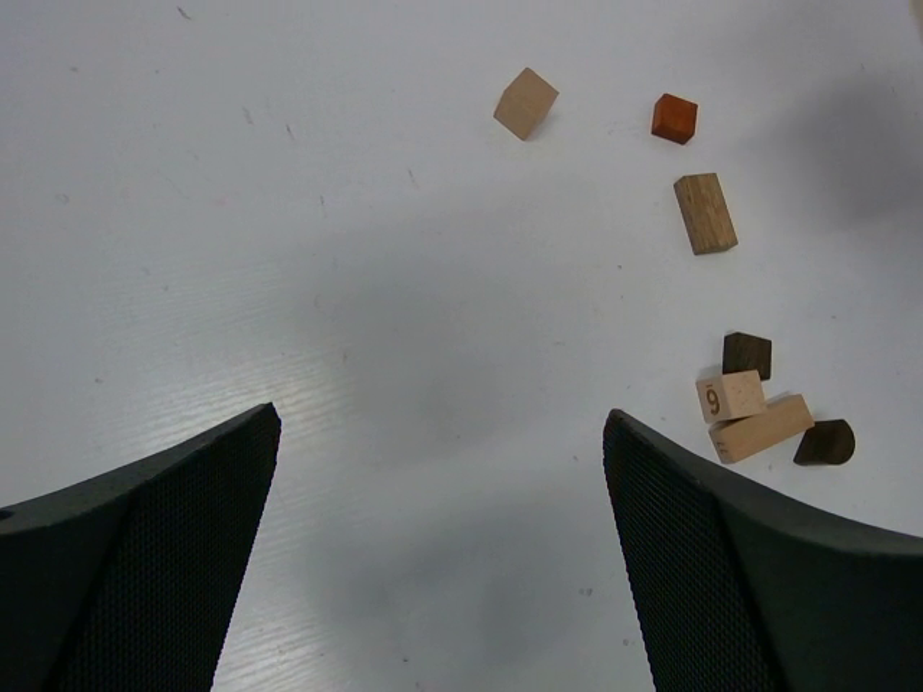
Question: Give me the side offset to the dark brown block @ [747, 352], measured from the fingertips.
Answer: Right by 8.3 in

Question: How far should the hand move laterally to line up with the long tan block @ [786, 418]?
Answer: Right by 9.3 in

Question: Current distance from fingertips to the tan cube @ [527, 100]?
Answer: 12.4 in

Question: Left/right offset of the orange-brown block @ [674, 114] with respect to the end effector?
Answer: Right by 6.6 in

